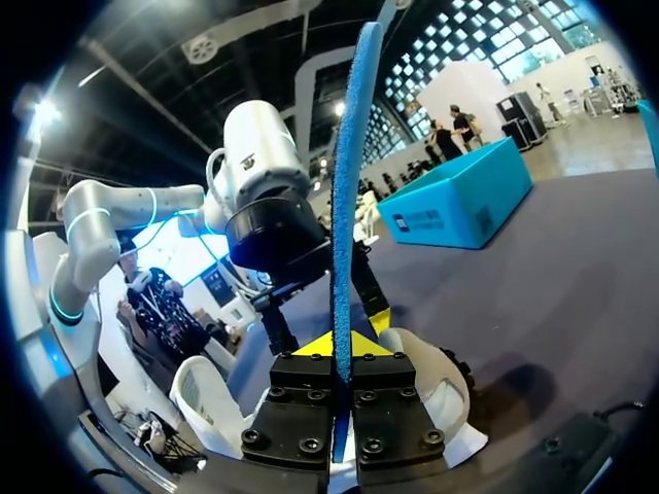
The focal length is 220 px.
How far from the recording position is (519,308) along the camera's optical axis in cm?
18.3

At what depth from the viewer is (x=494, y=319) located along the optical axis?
0.652ft

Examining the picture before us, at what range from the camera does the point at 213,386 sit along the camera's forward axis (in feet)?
0.384

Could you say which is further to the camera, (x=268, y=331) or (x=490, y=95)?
(x=490, y=95)

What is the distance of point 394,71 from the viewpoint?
4.839 meters

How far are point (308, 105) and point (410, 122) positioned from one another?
328.6 centimetres

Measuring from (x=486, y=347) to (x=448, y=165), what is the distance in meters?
0.635

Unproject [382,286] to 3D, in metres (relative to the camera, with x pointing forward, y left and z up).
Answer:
(0.476, -0.086, -0.075)

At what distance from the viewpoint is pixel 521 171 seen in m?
0.369

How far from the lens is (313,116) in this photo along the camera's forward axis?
6004 mm

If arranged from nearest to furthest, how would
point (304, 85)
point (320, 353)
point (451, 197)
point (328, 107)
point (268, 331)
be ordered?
point (320, 353), point (268, 331), point (451, 197), point (304, 85), point (328, 107)

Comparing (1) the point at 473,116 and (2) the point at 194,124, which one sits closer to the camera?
(2) the point at 194,124

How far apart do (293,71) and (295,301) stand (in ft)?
18.805

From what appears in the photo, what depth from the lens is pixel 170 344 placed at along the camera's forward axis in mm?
964

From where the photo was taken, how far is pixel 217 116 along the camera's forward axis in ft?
12.690

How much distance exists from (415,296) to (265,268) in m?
0.261

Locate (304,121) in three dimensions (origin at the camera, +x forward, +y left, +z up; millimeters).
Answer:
(5917, 1273, 4178)

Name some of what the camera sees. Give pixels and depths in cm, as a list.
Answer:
- insole [345,166]: 6.6 cm
- shoe [438,386]: 9.2 cm
